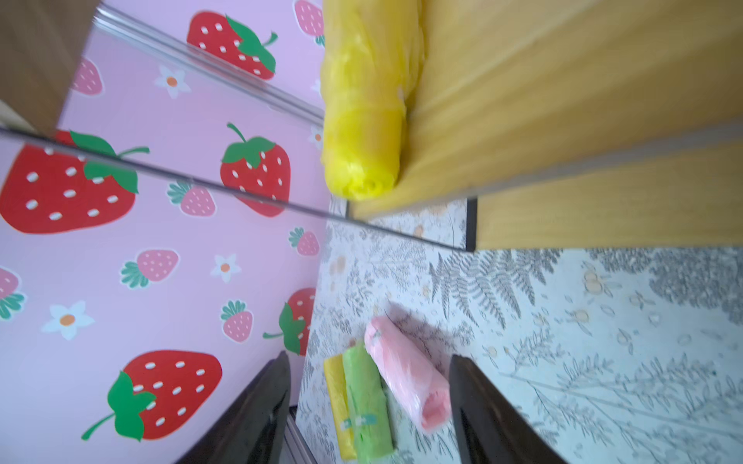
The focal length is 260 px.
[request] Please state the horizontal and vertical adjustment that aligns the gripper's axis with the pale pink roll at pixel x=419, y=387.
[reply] right: 5.3 cm and down: 17.3 cm
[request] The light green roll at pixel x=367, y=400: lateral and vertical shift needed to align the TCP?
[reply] left: 0.0 cm and down: 27.3 cm
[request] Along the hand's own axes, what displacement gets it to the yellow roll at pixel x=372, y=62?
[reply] right: 0.2 cm, up: 9.9 cm and forward: 9.5 cm
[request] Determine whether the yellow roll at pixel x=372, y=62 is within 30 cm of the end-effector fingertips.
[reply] yes
